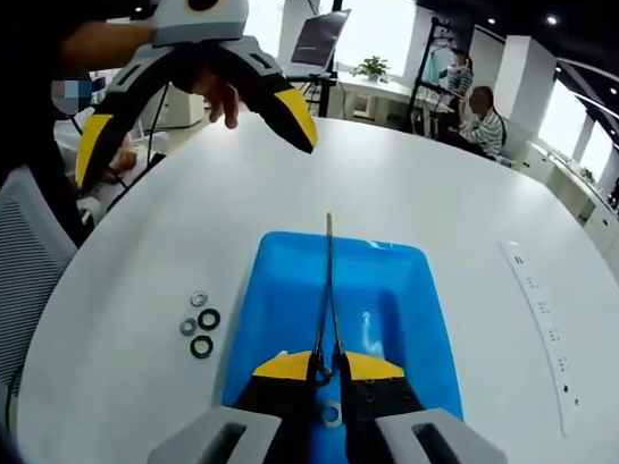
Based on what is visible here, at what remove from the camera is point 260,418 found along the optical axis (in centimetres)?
5.1

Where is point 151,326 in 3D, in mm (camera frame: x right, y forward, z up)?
(-132, 156, -74)

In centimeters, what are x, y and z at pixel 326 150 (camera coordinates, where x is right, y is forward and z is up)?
(3.0, 43.2, 15.4)

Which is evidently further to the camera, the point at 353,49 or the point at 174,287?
the point at 353,49

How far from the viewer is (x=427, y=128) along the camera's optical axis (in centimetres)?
186.8

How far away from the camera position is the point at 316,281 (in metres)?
0.19

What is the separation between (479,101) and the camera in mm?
1338

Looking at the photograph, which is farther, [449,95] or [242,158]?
[449,95]

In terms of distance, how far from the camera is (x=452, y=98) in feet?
5.18

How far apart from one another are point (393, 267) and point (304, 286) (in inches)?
2.90

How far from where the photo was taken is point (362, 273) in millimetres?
187

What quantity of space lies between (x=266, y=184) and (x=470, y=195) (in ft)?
1.18

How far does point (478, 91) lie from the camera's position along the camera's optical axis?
1.31 metres

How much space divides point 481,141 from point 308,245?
204.3 cm

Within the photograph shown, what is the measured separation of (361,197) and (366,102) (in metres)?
3.21

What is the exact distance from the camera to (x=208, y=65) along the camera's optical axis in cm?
15.1

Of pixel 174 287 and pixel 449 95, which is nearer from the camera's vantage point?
pixel 174 287
